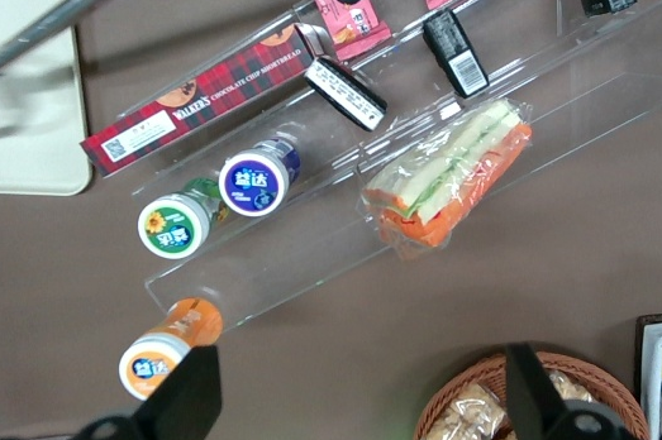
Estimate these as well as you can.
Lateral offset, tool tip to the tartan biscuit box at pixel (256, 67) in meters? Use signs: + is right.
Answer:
-0.119
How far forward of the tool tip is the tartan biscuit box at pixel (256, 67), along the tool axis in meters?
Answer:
0.298
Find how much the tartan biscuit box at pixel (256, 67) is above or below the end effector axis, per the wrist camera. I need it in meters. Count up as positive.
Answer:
0.119
